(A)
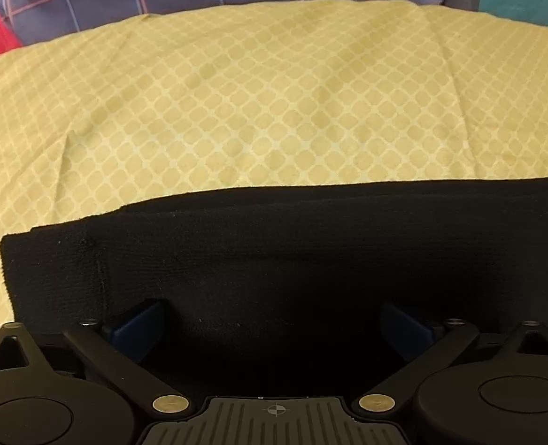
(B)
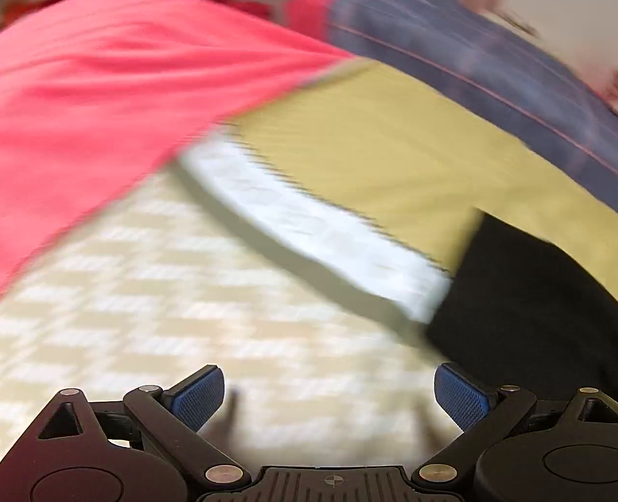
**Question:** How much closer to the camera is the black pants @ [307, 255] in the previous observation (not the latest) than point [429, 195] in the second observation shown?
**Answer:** 15 cm.

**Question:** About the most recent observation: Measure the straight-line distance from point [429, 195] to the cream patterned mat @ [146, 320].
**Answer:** Approximately 24 cm.

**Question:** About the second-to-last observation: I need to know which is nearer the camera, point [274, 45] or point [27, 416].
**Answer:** Point [27, 416].

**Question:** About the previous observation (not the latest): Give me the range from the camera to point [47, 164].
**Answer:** Approximately 19 cm.

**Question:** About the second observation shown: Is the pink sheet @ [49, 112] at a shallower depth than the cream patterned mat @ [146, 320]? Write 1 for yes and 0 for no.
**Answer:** 0

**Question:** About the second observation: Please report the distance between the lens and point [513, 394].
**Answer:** Approximately 8 cm.

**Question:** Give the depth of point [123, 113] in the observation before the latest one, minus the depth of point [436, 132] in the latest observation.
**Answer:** -15 cm.

